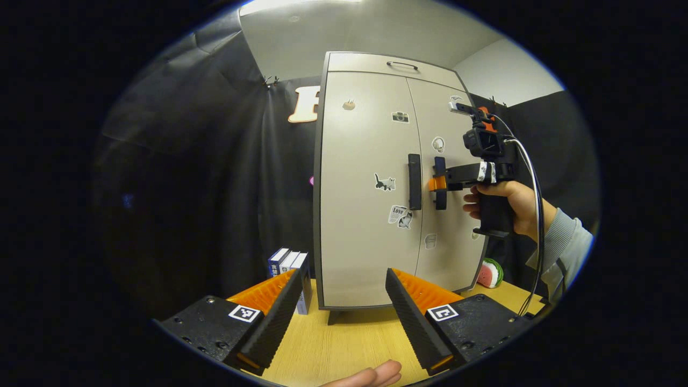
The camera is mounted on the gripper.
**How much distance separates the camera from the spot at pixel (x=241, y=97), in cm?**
55.0 cm.

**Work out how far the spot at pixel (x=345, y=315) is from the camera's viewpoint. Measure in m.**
0.481 m.

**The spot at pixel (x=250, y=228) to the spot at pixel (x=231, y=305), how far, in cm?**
78.2 cm.

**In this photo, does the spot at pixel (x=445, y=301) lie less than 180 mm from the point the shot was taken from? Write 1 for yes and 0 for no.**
1

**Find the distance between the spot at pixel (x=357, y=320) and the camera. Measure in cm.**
45.5 cm.

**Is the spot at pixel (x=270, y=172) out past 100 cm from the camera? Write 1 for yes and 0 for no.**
0

